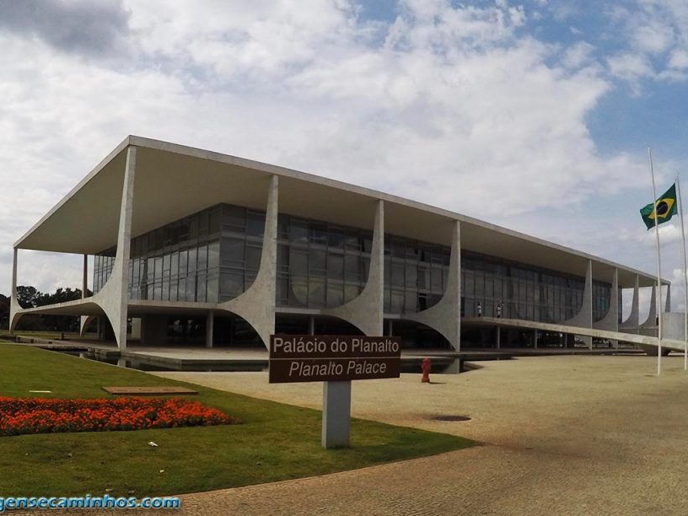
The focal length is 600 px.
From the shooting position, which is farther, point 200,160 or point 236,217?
point 236,217

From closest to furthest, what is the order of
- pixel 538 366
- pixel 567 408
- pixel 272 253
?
pixel 567 408 < pixel 538 366 < pixel 272 253

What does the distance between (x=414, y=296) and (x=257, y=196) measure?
2054 cm

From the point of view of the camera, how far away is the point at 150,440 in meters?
8.57

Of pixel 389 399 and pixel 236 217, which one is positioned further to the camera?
pixel 236 217

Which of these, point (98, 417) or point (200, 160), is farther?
point (200, 160)

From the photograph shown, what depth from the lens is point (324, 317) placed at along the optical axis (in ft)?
160

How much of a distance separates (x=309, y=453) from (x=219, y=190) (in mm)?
33191

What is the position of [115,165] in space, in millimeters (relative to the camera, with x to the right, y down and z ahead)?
(-13408, -5424, 34906)

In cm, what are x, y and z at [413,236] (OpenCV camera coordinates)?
(646, -200, 5640)

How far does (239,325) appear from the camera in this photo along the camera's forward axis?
48130mm

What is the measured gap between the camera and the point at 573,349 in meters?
72.1

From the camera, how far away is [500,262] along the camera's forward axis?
224ft

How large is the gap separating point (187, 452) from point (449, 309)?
4447 cm

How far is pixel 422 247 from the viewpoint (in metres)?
58.1

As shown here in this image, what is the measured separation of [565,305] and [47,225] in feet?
204

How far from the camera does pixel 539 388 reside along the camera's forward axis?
63.6 feet

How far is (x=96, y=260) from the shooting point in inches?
2750

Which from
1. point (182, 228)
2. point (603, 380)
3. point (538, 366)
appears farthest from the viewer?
point (182, 228)

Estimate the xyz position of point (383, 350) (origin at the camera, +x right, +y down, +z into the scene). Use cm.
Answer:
(64, 152, 991)

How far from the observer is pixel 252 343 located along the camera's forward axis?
48.9 m

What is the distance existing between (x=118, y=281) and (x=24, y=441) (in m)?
27.3

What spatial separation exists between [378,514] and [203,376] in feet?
50.0
